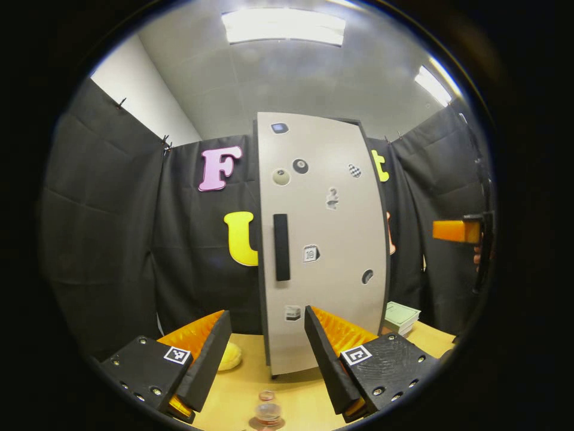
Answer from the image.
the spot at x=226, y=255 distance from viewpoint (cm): 99.8
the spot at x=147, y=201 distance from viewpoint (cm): 107.5
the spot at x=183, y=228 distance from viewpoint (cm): 106.1
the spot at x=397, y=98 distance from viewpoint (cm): 198.8
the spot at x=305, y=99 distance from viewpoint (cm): 234.9
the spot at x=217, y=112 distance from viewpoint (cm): 257.1
